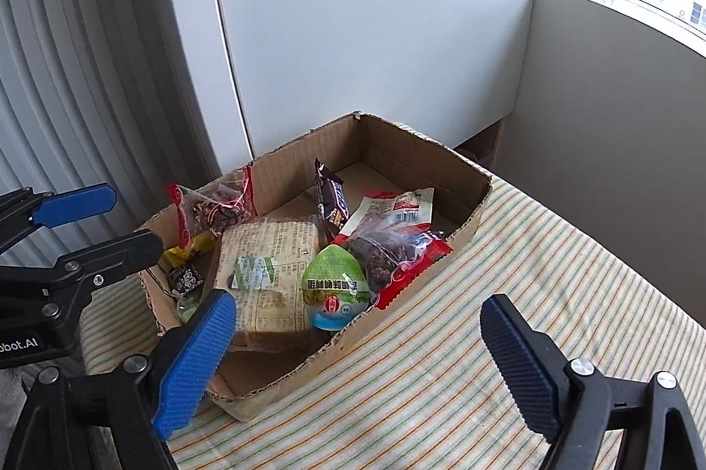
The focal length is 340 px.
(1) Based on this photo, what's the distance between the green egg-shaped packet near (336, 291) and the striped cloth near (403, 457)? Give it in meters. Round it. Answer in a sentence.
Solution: From the green egg-shaped packet near (336, 291) to the striped cloth near (403, 457) it is 0.12 m.
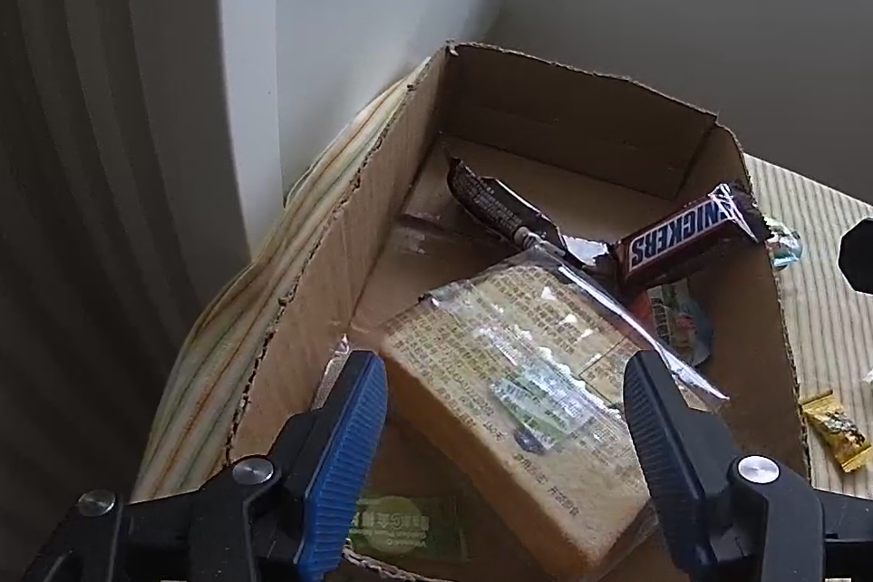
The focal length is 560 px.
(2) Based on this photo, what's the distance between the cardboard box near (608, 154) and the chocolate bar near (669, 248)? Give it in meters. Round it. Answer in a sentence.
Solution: From the cardboard box near (608, 154) to the chocolate bar near (669, 248) it is 0.09 m.
